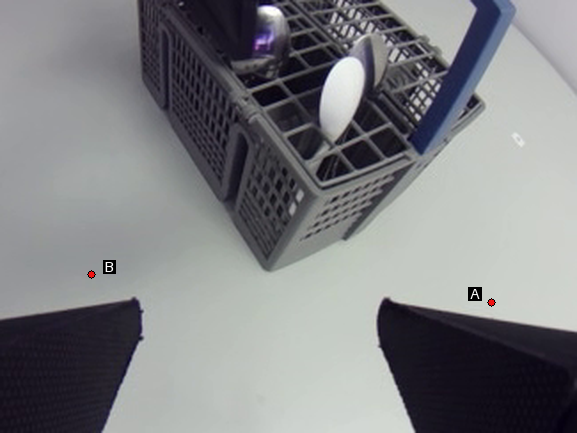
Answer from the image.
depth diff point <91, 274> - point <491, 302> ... -6.3 centimeters.
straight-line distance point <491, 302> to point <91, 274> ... 31.4 centimeters.
